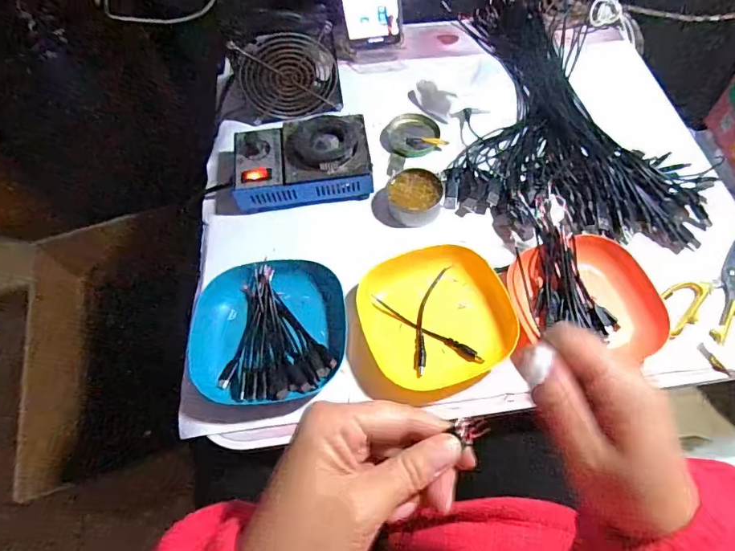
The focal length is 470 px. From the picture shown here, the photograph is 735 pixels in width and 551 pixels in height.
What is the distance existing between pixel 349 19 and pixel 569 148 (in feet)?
1.10

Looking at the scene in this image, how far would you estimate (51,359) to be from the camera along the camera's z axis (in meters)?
0.91

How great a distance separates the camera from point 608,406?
0.22 metres

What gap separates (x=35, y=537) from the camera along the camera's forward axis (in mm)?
883

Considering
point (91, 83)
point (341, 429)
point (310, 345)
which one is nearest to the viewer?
point (341, 429)

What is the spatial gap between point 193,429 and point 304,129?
32.1 centimetres

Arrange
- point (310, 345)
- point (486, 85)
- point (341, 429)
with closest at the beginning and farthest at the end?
point (341, 429) → point (310, 345) → point (486, 85)

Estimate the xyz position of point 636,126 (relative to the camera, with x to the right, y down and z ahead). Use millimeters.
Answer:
(346, -191, 571)

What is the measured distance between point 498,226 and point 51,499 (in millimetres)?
926

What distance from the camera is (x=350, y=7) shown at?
614 millimetres

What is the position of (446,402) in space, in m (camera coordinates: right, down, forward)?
(0.072, 0.115, 0.419)

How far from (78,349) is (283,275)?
66.5 cm

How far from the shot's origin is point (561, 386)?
0.23 metres

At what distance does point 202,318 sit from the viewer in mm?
451

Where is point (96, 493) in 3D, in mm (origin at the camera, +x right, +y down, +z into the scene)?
(-511, 417, 956)

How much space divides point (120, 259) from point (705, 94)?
3.980ft

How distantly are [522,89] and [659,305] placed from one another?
13.79 inches

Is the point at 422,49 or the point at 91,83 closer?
the point at 422,49

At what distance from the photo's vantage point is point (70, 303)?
0.93 m

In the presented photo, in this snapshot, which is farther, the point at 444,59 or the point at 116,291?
the point at 116,291

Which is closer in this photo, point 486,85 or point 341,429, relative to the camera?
point 341,429

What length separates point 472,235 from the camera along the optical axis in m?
0.52

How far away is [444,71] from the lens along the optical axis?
0.65 meters
